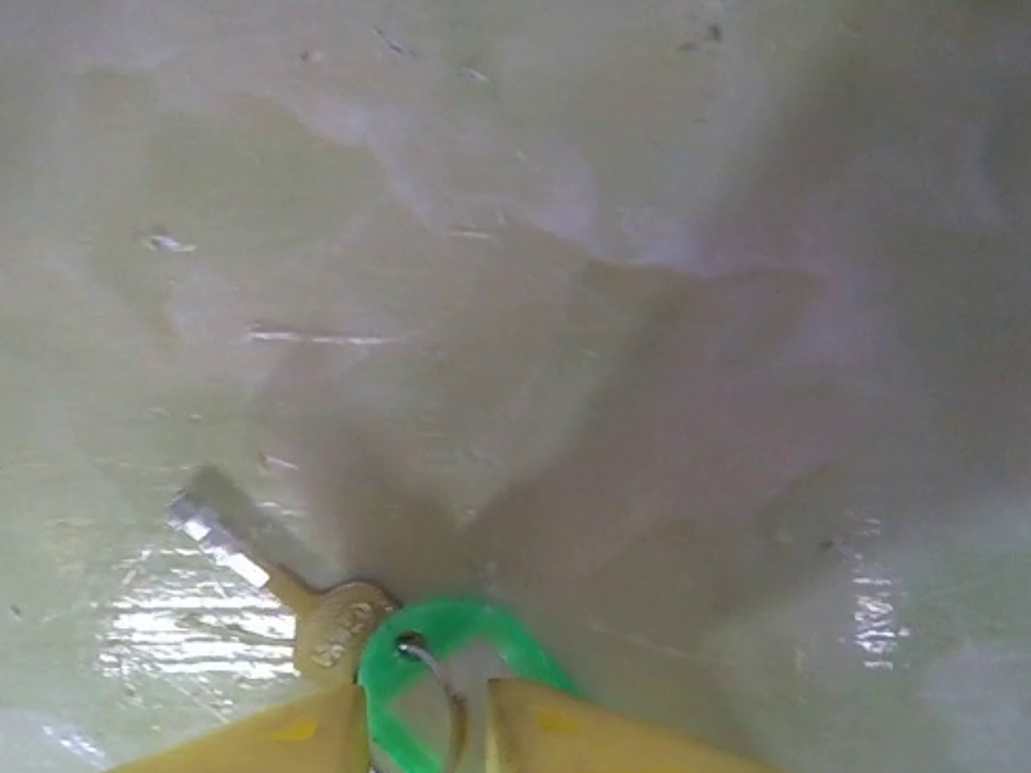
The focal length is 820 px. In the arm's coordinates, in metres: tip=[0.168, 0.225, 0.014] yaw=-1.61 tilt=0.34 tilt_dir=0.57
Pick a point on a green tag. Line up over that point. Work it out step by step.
Green tag: pixel (474, 637)
Spot straight below the gripper: (433, 705)
Gap right in the picture ≈ 0.005 m
Gap up in the picture ≈ 0.008 m
Picture right, in the arm's axes = (cos(yaw), sin(yaw)) = (cos(-1.61), sin(-1.61)) = (-0.039, -0.999)
Picture up, in the arm's axes = (-sin(yaw), cos(yaw)) = (0.999, -0.039)
Move = gap right · picture right + gap up · picture up = 0.005 · (-0.039, -0.999) + 0.008 · (0.999, -0.039) = (0.008, -0.005) m
New position = tip + move = (0.168, 0.225) + (0.008, -0.005) = (0.176, 0.220) m
Length of the move = √(0.008² + (-0.005)²) = 0.009 m
Lined up before the move (within 0.02 m)? 0.009 < 0.02, so yes
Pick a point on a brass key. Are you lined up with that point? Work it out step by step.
Brass key: pixel (277, 593)
Spot straight below the gripper: (433, 705)
Gap right in the picture ≈ -0.019 m
Gap up in the picture ≈ 0.012 m
Picture right, in the arm's axes = (cos(yaw), sin(yaw)) = (cos(-1.61), sin(-1.61)) = (-0.039, -0.999)
Picture up, in the arm's axes = (-sin(yaw), cos(yaw)) = (0.999, -0.039)
Move = gap right · picture right + gap up · picture up = -0.019 · (-0.039, -0.999) + 0.012 · (0.999, -0.039) = (0.013, 0.019) m
New position = tip + move = (0.168, 0.225) + (0.013, 0.019) = (0.181, 0.244) m
Length of the move = √(0.013² + 0.019²) = 0.023 m
Lined up (within 0.02 m)? 0.023 ≥ 0.02, so no
